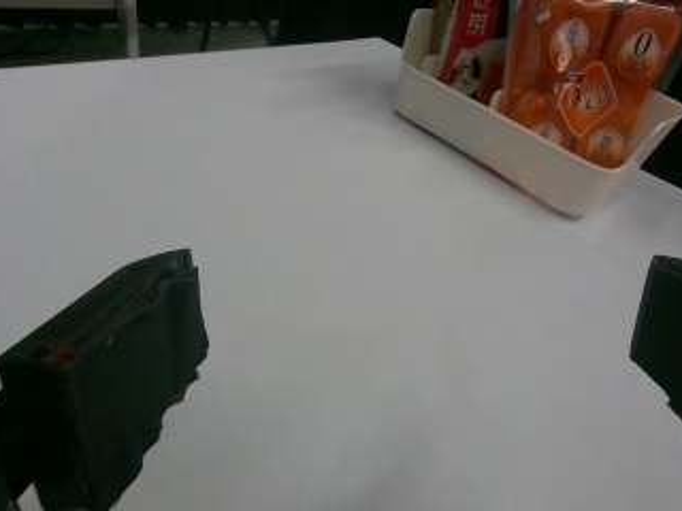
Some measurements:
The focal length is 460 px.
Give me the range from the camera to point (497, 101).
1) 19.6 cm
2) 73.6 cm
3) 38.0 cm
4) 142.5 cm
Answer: 3
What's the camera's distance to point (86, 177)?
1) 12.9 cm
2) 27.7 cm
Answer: 2
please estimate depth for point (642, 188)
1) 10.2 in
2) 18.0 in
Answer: 2
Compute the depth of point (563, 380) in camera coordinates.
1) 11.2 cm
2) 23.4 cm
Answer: 2
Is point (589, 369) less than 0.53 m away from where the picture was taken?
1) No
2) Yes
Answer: 2
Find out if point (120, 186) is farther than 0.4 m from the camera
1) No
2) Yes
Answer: 1
